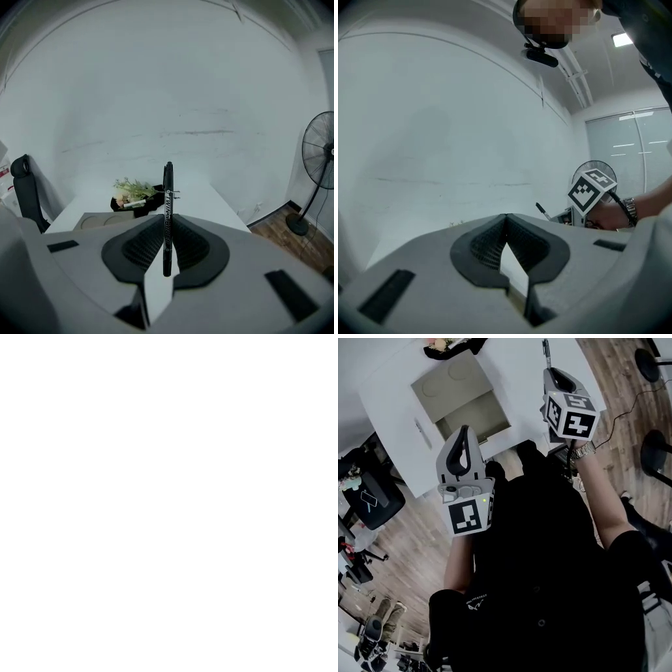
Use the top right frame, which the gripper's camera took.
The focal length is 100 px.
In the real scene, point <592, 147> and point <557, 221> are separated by 2.423 m, point to point.
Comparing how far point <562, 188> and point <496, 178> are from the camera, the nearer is point <496, 178>.
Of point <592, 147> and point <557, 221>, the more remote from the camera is point <592, 147>.
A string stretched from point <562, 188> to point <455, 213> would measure 1.385 m.
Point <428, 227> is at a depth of 0.393 m.
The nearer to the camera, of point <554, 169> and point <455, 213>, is point <455, 213>.
